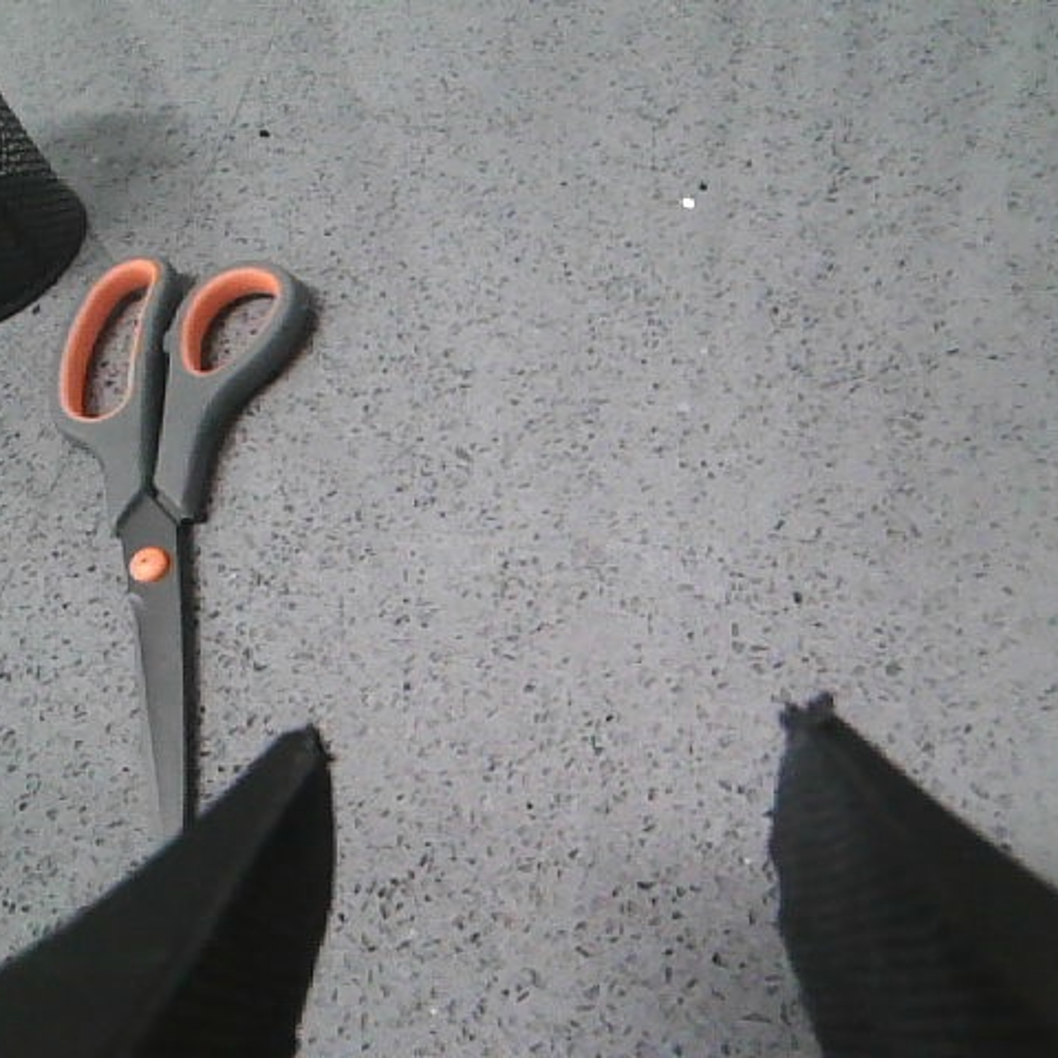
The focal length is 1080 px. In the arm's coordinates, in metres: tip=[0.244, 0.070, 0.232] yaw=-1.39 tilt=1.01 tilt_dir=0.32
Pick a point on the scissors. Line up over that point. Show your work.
Scissors: at (153, 446)
Spot straight below the gripper: (701, 1023)
Gap right in the picture ≈ -0.140 m
Gap up in the picture ≈ 0.158 m
Picture right, in the arm's axes = (cos(yaw), sin(yaw)) = (cos(-1.39), sin(-1.39)) = (0.180, -0.984)
Picture up, in the arm's axes = (-sin(yaw), cos(yaw)) = (0.984, 0.180)
Move = gap right × picture right + gap up × picture up = -0.140 × (0.180, -0.984) + 0.158 × (0.984, 0.180) = (0.130, 0.166) m
Goal = tip + move = (0.244, 0.070) + (0.130, 0.166) = (0.374, 0.236) m
Length of the move = √(0.130² + 0.166²) = 0.211 m
Lined up before moving (within 0.02 m)? 0.211 ≥ 0.02, so no
